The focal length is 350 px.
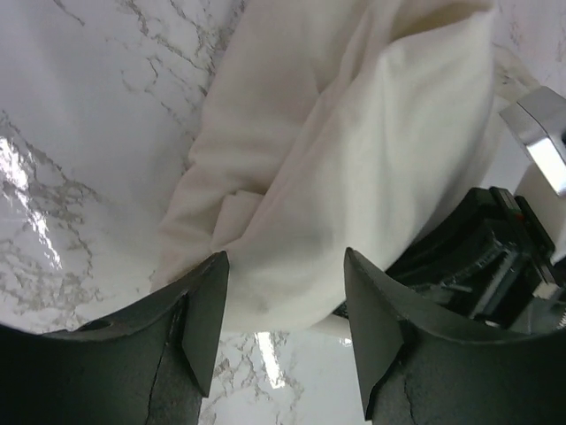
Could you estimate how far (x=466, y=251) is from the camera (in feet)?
0.59

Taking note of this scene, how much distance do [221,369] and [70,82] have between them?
191 millimetres

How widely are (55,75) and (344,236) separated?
13.7 cm

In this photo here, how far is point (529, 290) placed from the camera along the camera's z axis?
0.16 m

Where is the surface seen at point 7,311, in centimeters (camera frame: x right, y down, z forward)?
(-12.8, 4.4, 15.7)

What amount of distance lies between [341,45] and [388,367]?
0.16m

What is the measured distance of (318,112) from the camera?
0.17 metres

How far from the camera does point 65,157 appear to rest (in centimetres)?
14.5

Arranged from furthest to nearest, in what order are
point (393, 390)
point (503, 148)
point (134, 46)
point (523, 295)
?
point (503, 148) > point (523, 295) > point (134, 46) > point (393, 390)

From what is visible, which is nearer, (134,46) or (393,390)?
(393,390)

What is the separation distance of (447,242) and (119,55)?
0.19 m

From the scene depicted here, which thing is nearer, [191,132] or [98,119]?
[98,119]

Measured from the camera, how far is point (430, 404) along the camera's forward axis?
63 millimetres

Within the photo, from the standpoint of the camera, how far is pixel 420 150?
170mm

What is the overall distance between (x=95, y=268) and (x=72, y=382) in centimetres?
13.7

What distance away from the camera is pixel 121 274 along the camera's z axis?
17.6 centimetres

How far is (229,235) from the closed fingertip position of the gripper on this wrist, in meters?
0.03

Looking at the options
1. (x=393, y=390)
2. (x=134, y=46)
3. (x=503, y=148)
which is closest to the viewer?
(x=393, y=390)

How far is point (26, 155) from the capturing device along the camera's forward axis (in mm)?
139

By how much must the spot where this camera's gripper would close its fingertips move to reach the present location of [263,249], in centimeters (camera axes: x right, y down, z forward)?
(-0.9, -0.3, 0.5)

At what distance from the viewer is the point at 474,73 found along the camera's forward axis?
0.15 m

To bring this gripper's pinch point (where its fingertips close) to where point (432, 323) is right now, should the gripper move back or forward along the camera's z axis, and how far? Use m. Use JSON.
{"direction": "back", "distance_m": 0.078}

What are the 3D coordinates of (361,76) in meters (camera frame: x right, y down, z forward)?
(0.031, -0.058, 0.145)

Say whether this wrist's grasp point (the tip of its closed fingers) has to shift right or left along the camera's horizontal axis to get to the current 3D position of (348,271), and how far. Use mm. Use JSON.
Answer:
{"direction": "right", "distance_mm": 25}

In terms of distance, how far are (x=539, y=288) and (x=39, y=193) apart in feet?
0.73

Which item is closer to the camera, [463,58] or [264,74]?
[463,58]

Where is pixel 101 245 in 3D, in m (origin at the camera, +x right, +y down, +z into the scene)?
(-0.090, 0.015, 0.166)
